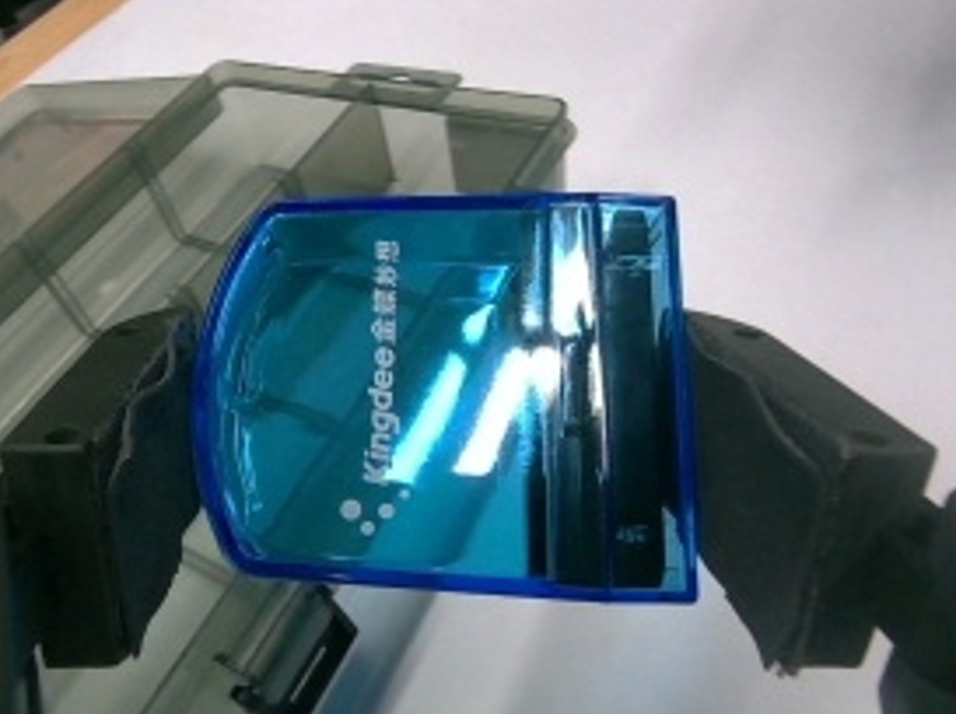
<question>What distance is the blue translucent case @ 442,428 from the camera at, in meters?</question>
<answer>0.095 meters</answer>
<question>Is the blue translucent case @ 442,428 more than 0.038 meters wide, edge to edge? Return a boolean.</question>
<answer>True</answer>
